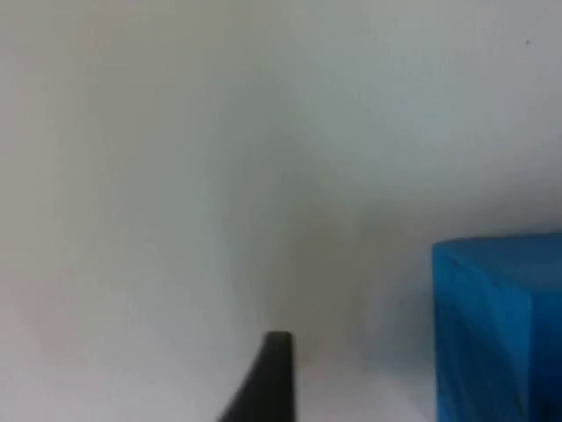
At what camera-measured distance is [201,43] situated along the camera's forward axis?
0.13 m

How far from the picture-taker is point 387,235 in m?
0.14

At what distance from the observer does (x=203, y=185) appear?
0.14 metres

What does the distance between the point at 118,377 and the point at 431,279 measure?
0.09 m

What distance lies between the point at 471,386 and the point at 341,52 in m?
0.08

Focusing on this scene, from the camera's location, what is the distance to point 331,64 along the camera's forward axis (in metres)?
0.13

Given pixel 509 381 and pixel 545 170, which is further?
pixel 545 170

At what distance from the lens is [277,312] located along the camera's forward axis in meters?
0.14

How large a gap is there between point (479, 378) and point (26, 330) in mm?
109

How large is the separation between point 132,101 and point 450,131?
0.08 m

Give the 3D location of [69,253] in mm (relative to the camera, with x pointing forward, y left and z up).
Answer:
(137, 54, -8)

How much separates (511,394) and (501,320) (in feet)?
0.04

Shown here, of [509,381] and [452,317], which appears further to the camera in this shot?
[452,317]

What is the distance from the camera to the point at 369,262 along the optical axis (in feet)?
0.45

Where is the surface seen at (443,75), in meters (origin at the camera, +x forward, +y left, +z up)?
(0.133, -0.039, 0.036)

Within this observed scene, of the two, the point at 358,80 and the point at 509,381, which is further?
the point at 358,80

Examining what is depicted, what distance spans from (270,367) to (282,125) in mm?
62

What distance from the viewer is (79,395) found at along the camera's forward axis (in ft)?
0.46

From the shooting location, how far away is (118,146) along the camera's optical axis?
13.4 centimetres

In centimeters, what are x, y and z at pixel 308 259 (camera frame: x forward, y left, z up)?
(13.7, -0.6, -1.0)

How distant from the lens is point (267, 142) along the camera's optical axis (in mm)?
134
